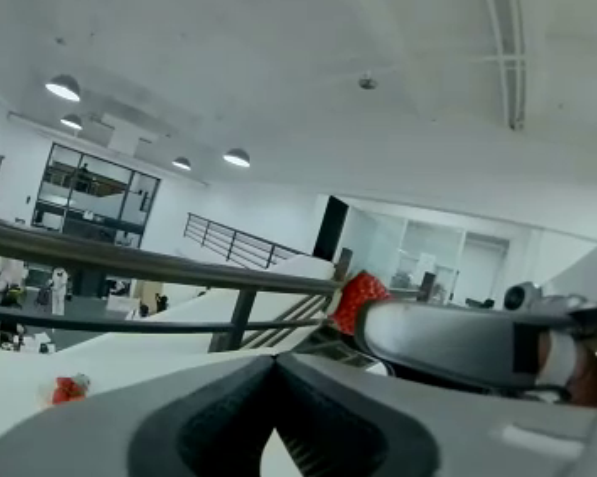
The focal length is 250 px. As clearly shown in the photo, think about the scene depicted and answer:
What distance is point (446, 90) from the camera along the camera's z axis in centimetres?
301.9

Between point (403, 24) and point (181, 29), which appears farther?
point (181, 29)

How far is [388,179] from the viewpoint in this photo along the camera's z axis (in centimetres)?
407.8

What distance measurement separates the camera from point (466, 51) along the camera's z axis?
89.39 inches

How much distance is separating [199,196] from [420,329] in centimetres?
772.9

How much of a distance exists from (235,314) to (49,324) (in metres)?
0.67

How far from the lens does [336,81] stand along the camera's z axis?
3.57m

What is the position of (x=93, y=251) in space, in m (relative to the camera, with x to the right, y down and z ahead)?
(-0.526, 0.037, 0.542)

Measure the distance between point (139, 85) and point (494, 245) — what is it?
8.36 meters

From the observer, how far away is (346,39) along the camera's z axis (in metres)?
2.74

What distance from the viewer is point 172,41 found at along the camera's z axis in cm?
311.5

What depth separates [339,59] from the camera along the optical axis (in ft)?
10.29

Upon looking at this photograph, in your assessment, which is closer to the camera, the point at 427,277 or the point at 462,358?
the point at 462,358

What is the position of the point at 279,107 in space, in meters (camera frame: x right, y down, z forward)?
(-0.347, -2.551, 4.595)

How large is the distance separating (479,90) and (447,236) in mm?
3372

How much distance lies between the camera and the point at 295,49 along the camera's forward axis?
3.12 metres

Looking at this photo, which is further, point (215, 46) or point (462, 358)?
point (215, 46)

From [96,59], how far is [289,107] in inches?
148.42

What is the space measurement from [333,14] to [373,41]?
59.5 centimetres

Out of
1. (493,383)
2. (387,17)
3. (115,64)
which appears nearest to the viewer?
(493,383)

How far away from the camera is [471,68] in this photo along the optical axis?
8.118 ft

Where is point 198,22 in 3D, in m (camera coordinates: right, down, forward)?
(-1.355, -3.056, 2.769)

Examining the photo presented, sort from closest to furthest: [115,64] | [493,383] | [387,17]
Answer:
[493,383] < [387,17] < [115,64]
